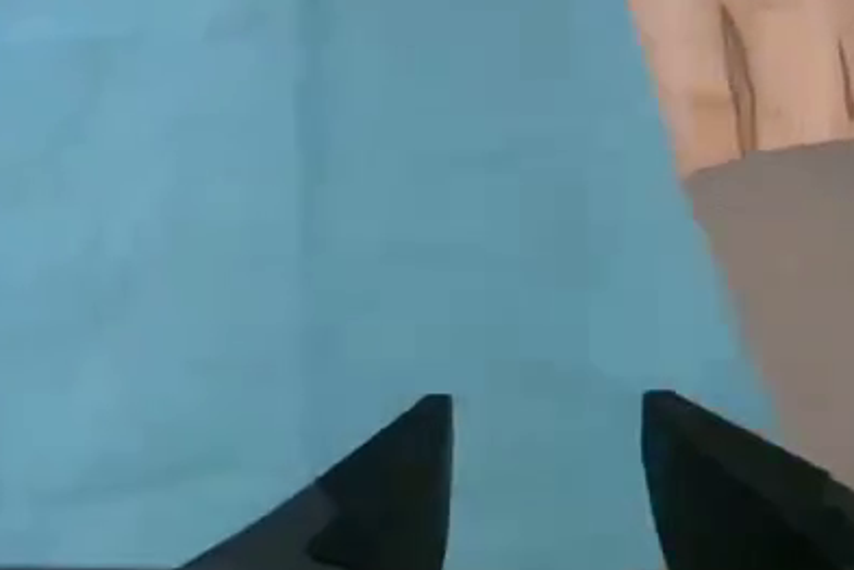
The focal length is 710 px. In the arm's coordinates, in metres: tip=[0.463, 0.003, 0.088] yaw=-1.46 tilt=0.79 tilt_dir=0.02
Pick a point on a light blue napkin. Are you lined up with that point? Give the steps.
Light blue napkin: pixel (283, 201)
Where the gripper would land, going straight down: (502, 512)
Offset right in the picture ≈ -0.067 m
Offset up in the picture ≈ 0.092 m
Picture right, in the arm's axes = (cos(yaw), sin(yaw)) = (cos(-1.46), sin(-1.46)) = (0.111, -0.994)
Picture up, in the arm's axes = (-sin(yaw), cos(yaw)) = (0.994, 0.111)
Move = offset right × picture right + offset up × picture up = -0.067 × (0.111, -0.994) + 0.092 × (0.994, 0.111) = (0.084, 0.077) m
Goal = tip + move = (0.463, 0.003) + (0.084, 0.077) = (0.547, 0.080) m
Distance to move = √(0.084² + 0.077²) = 0.114 m
Lined up (within 0.02 m)? 0.114 ≥ 0.02, so no
